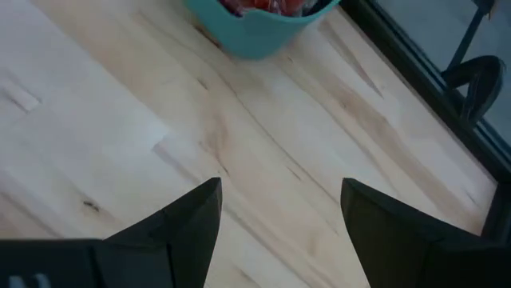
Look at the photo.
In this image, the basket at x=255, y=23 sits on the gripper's left.
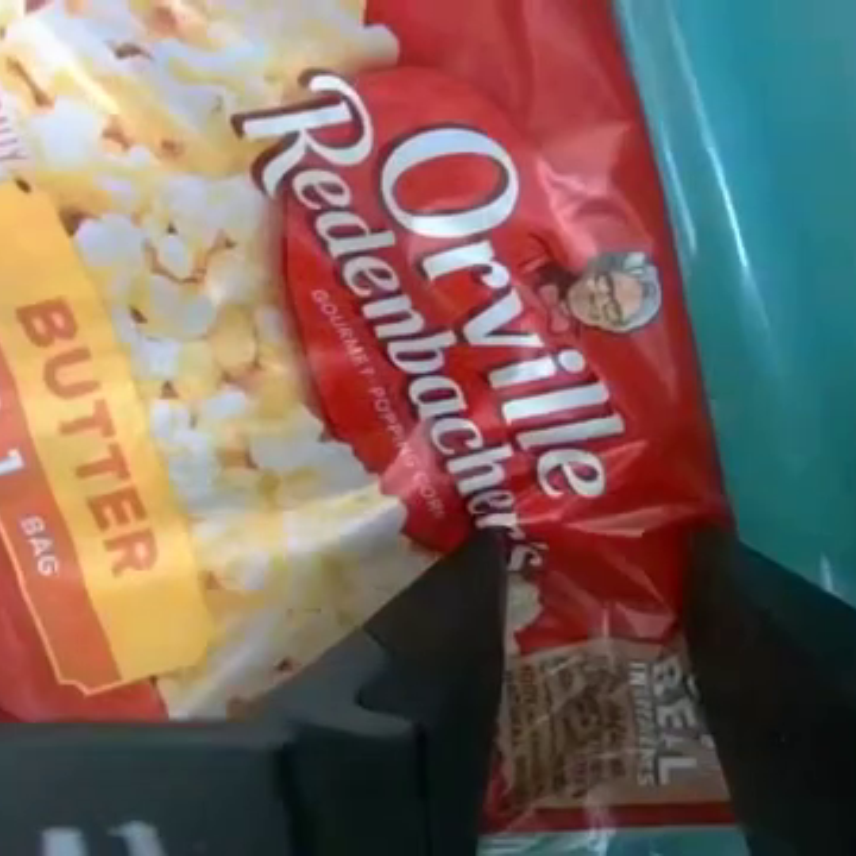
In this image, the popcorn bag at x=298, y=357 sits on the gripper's left.
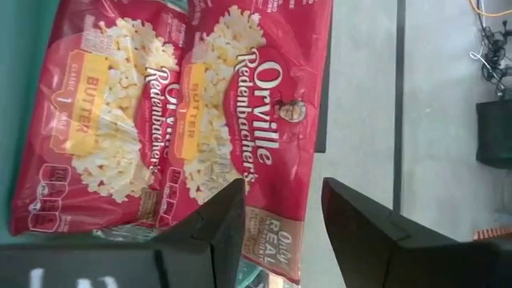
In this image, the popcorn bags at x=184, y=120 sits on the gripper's left.
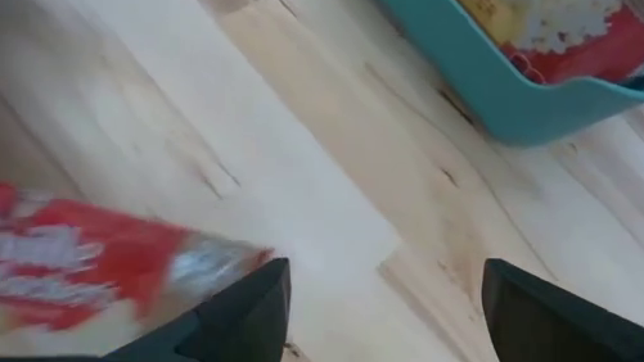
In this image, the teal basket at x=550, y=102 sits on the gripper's right.
